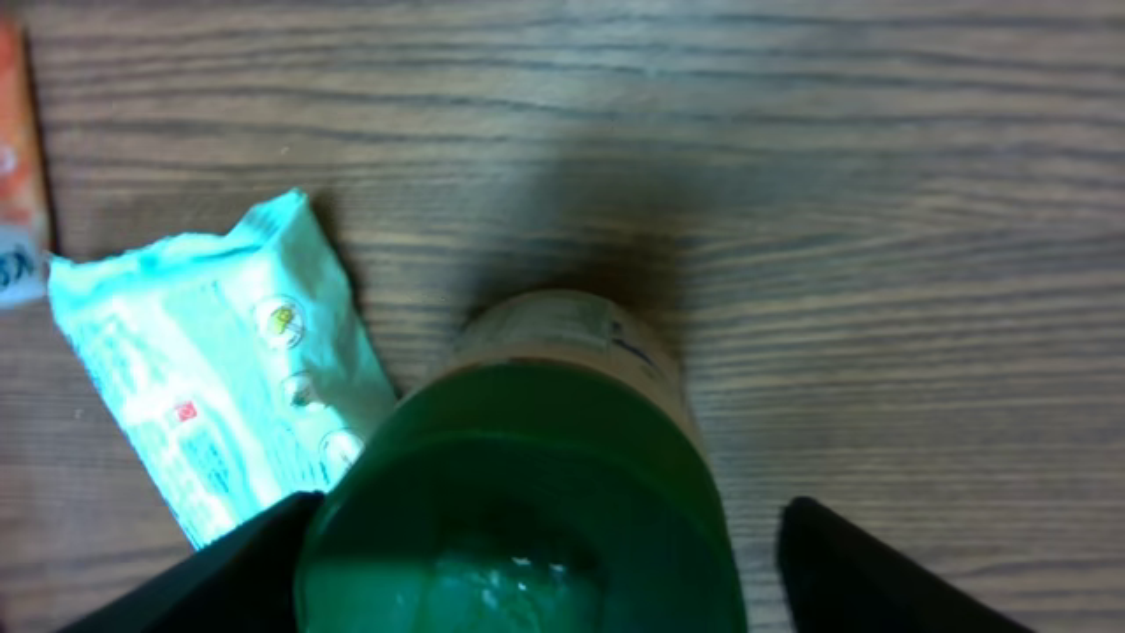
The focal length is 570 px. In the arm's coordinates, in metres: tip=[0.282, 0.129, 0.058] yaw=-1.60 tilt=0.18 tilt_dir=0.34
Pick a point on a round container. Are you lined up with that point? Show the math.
Round container: pixel (521, 516)
Where the gripper would land: (556, 523)
Error right in the picture ~ -0.002 m
Error up in the picture ~ 0.015 m
Picture right, in the arm's axes = (cos(yaw), sin(yaw)) = (cos(-1.60), sin(-1.60)) = (-0.029, -1.000)
Picture up, in the arm's axes = (-sin(yaw), cos(yaw)) = (1.000, -0.029)
Move = error right * picture right + error up * picture up = -0.002 * (-0.029, -1.000) + 0.015 * (1.000, -0.029) = (0.015, 0.002) m
New position = tip + move = (0.282, 0.129) + (0.015, 0.002) = (0.297, 0.131) m
Distance to move = sqrt(0.015**2 + 0.002**2) = 0.015 m
Lined up (within 0.02 m)? 0.015 < 0.02, so yes
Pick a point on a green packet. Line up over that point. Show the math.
Green packet: pixel (208, 322)
Where the gripper would land: (556, 523)
Error right in the picture ~ -0.086 m
Error up in the picture ~ 0.021 m
Picture right, in the arm's axes = (cos(yaw), sin(yaw)) = (cos(-1.60), sin(-1.60)) = (-0.029, -1.000)
Picture up, in the arm's axes = (-sin(yaw), cos(yaw)) = (1.000, -0.029)
Move = error right * picture right + error up * picture up = -0.086 * (-0.029, -1.000) + 0.021 * (1.000, -0.029) = (0.023, 0.085) m
New position = tip + move = (0.282, 0.129) + (0.023, 0.085) = (0.305, 0.214) m
Distance to move = sqrt(0.023**2 + 0.085**2) = 0.088 m
Lined up before the move (within 0.02 m)? 0.088 >= 0.02, so no
